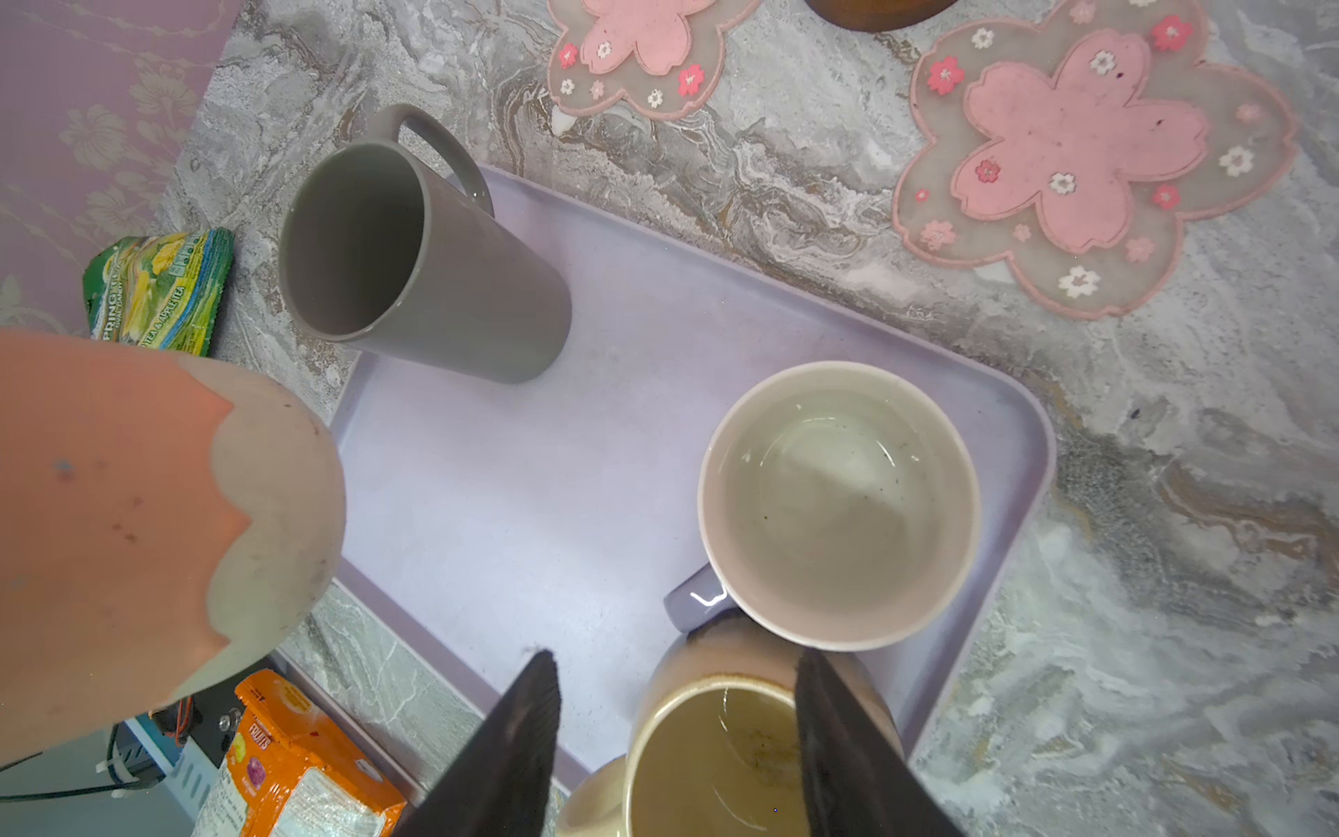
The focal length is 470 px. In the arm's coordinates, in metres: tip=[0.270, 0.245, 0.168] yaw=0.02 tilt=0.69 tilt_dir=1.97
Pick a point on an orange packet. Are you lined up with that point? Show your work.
Orange packet: pixel (290, 761)
Where the gripper would land if it went straight down: (726, 603)
Error right in the image ≈ -0.279 m
Error up in the image ≈ -0.112 m
Image right, in the arm's axes = (cos(yaw), sin(yaw)) = (cos(0.02), sin(0.02)) = (1.000, 0.020)
Image up, in the arm's axes = (-sin(yaw), cos(yaw)) = (-0.020, 1.000)
Move = error right × image right + error up × image up = -0.279 × (1.000, 0.020) + (-0.112) × (-0.020, 1.000) = (-0.277, -0.118) m
Target = tip + move = (0.270, 0.245) + (-0.277, -0.118) = (-0.007, 0.127) m
Distance to move = √((-0.277)² + (-0.118)²) = 0.301 m
Lined up (within 0.02 m)? 0.301 ≥ 0.02, so no
